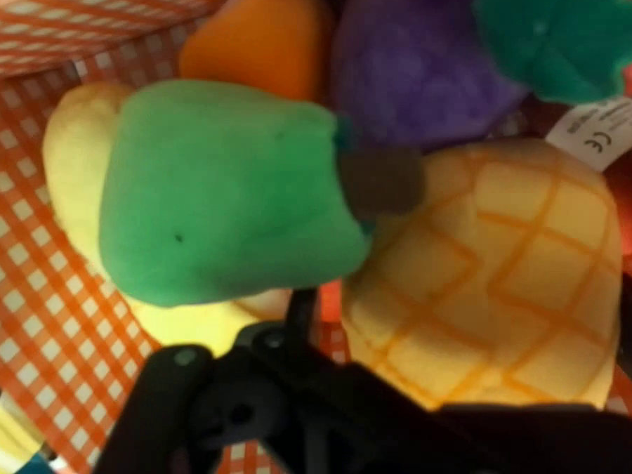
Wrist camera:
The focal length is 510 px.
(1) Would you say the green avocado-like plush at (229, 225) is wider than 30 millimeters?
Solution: Yes
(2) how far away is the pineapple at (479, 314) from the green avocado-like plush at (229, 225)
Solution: Just about 61 millimeters.
